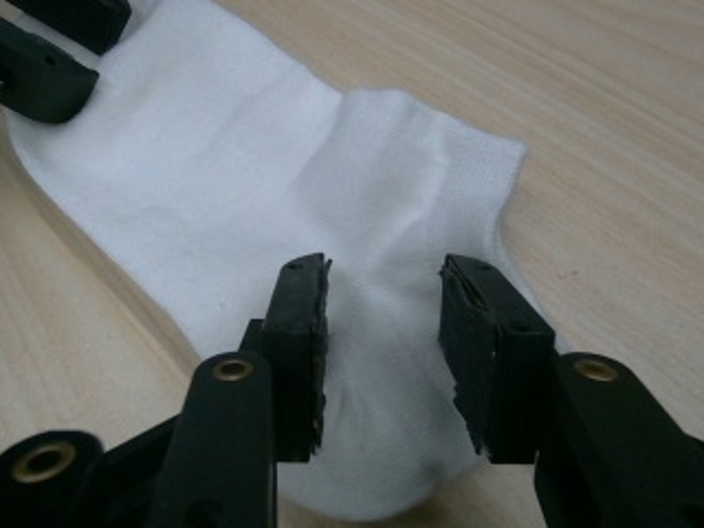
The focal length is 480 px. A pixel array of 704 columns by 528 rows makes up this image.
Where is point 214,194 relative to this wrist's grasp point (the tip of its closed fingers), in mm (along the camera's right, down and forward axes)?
(-42, -24, 10)

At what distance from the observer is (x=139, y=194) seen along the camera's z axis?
0.125 m

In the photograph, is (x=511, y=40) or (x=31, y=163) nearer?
(x=31, y=163)

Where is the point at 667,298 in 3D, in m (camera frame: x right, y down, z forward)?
(0.077, 0.008, 0.118)

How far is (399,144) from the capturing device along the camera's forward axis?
0.116 metres

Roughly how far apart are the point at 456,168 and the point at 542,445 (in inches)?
2.51

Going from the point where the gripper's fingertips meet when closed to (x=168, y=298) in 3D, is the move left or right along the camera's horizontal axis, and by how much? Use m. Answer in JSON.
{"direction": "left", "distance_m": 0.048}

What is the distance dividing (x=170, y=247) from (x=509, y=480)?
0.091 meters

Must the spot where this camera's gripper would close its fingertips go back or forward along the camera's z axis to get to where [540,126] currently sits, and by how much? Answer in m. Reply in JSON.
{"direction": "forward", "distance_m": 0.032}

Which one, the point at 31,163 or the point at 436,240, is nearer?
the point at 436,240

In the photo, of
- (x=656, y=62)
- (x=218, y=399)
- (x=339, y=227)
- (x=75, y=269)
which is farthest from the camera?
(x=656, y=62)

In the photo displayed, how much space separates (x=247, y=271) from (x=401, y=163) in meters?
0.043

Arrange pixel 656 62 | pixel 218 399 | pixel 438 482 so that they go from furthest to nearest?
1. pixel 656 62
2. pixel 438 482
3. pixel 218 399

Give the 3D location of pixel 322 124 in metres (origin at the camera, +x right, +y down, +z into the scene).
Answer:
(-0.008, -0.039, 0.133)

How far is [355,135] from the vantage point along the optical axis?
12.1 centimetres

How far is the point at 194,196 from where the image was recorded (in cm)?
12.3

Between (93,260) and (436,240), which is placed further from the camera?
(93,260)

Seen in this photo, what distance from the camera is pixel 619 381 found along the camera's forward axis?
0.065m

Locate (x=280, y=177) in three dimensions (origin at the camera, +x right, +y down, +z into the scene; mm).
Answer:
(-18, -22, 123)

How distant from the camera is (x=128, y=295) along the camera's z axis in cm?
11.8

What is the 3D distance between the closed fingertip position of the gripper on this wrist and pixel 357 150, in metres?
0.035

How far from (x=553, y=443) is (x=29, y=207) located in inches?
5.84

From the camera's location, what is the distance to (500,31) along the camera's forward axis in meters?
0.164

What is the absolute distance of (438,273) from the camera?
0.329 feet

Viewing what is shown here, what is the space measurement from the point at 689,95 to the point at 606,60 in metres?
0.027

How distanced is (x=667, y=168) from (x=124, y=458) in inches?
5.87

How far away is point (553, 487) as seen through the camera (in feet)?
0.215
